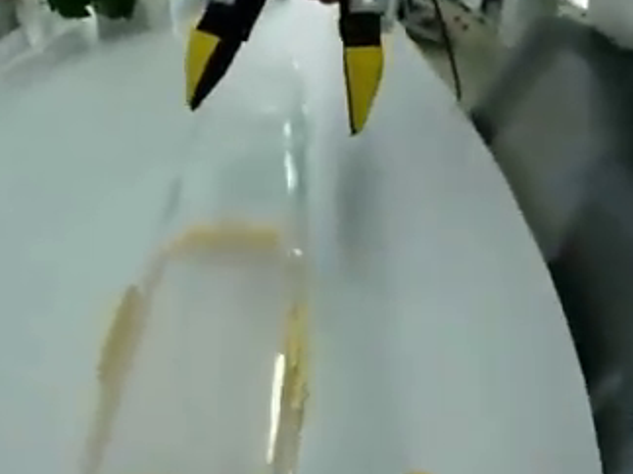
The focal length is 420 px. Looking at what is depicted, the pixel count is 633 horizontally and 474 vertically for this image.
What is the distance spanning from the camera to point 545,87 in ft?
1.29

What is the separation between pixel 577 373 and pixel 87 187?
420 mm

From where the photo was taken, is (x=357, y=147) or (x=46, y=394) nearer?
(x=46, y=394)

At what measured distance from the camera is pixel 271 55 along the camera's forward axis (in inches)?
22.60

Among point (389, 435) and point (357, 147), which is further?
point (357, 147)

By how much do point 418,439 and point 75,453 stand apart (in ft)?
0.60

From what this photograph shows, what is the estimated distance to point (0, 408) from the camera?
0.586ft

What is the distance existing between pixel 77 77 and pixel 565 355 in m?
0.71

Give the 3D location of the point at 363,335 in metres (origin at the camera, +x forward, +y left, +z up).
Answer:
(0.240, -0.029, -0.057)

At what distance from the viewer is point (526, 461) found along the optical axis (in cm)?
18.7

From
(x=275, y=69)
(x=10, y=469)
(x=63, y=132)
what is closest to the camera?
(x=10, y=469)

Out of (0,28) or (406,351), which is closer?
(406,351)

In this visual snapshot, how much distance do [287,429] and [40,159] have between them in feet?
1.26

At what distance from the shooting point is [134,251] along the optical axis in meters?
0.28

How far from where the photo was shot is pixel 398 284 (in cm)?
27.0

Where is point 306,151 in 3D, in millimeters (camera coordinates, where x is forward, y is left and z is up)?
(379, 7, 78)

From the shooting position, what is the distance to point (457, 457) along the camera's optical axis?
189 millimetres

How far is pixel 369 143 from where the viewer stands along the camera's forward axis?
0.40 meters

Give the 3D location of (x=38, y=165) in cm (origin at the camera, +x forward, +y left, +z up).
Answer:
(36.5, 28.7, 8.6)

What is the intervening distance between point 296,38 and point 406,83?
9.03 inches

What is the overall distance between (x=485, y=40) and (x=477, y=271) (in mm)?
4081

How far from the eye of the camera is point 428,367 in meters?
0.23

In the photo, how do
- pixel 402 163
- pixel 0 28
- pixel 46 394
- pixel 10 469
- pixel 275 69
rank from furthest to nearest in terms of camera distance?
1. pixel 0 28
2. pixel 275 69
3. pixel 402 163
4. pixel 46 394
5. pixel 10 469
